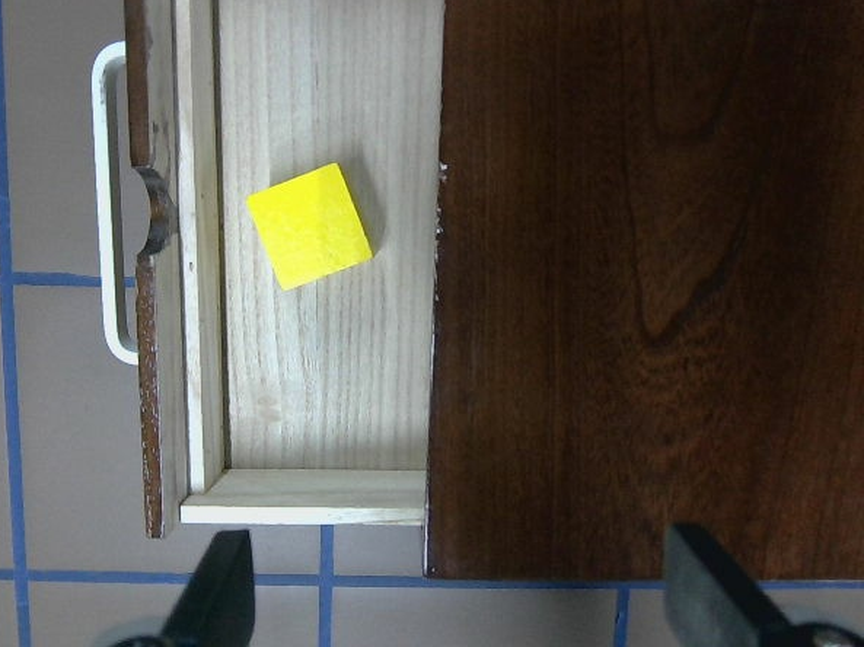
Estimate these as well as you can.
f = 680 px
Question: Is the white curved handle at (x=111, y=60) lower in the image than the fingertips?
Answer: No.

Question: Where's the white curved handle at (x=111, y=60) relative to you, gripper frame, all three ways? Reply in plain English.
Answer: Head 0.160m to the left, 0.157m up and 0.197m forward.

